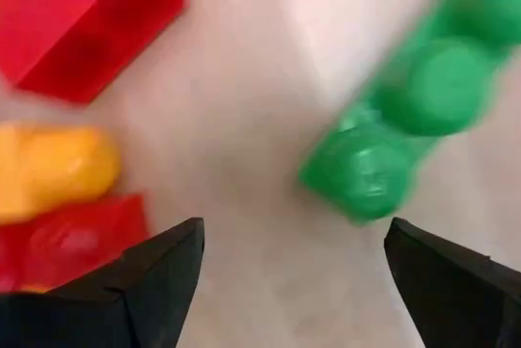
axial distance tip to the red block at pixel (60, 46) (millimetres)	9
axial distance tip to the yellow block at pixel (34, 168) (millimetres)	5
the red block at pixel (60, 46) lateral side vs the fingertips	left
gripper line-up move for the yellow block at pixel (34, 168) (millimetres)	92 to the left, then 20 up
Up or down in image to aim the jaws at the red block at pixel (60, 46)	up
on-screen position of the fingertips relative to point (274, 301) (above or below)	above
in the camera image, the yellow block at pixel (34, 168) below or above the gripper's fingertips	above
